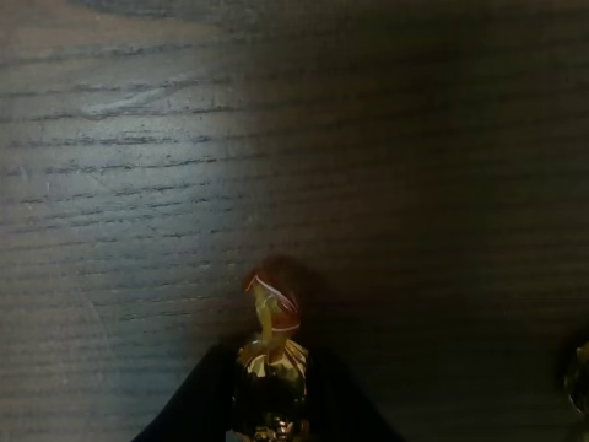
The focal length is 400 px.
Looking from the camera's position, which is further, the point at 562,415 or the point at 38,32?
the point at 562,415

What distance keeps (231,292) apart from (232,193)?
2.3cm

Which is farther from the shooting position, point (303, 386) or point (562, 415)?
point (562, 415)

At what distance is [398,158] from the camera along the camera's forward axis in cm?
8.7

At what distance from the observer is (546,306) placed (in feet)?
0.31

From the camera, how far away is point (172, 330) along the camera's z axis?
9.2 centimetres

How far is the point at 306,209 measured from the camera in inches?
3.46

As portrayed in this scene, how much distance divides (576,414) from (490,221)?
0.180ft

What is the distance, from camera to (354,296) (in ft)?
0.30

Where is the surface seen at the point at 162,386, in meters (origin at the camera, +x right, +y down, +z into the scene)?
(-0.032, 0.040, 0.094)

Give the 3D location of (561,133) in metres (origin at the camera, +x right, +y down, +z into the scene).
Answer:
(0.057, -0.019, 0.087)

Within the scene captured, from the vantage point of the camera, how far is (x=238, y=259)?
0.09 m

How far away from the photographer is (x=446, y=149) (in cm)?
8.7

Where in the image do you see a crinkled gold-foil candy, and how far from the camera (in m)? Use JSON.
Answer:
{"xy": [271, 338], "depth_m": 0.080}

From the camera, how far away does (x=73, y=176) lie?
0.277 feet

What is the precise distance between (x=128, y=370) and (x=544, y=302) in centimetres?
9.8

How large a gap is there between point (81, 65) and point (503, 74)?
3.41 inches
